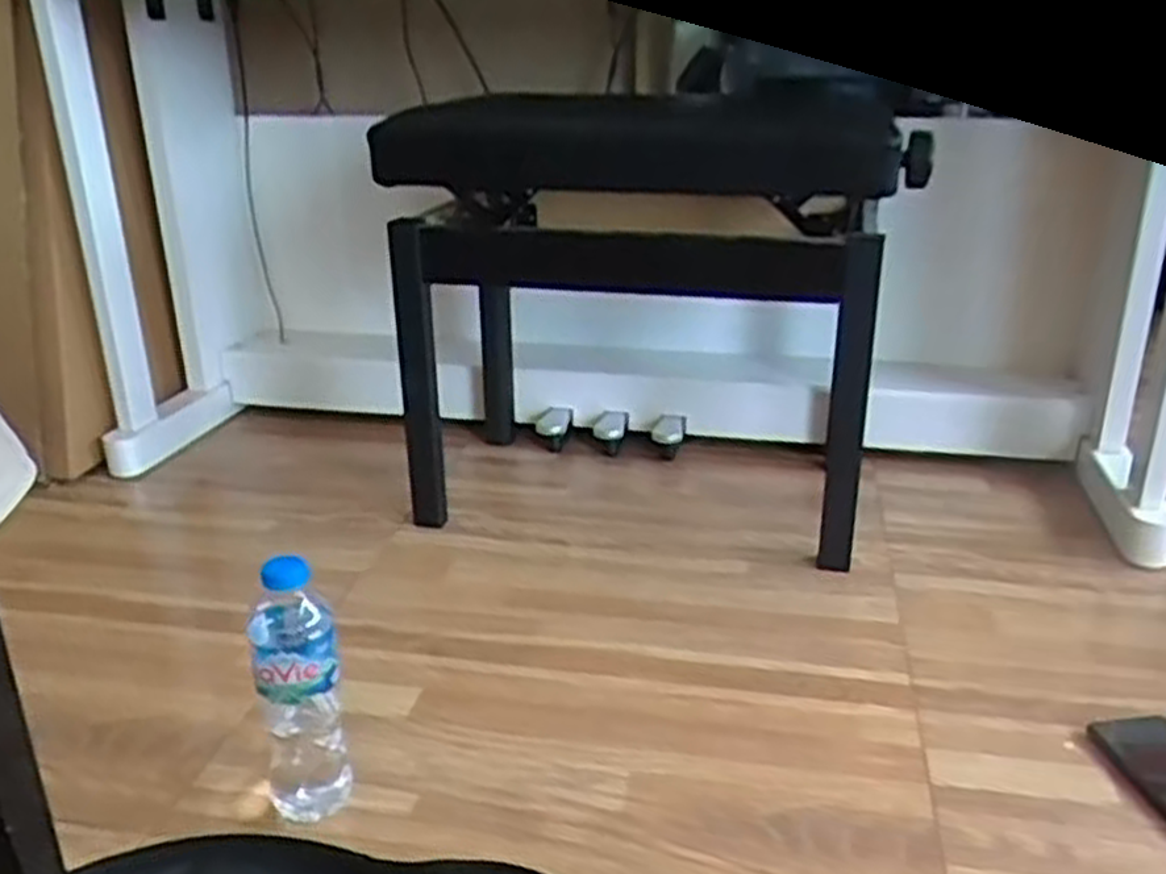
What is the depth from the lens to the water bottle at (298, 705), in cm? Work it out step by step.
Edge pixels: (280, 554), (320, 820)
True span across the line of sight ≈ 20.7 cm
Span in pixels = sqrt((320 - 280)^2 + (820 - 554)^2) = 269 px
Focal length ≈ 990 px
Depth = focal length * true span / span in pixels = 990 * 20.7 / 269 = 76.2 cm
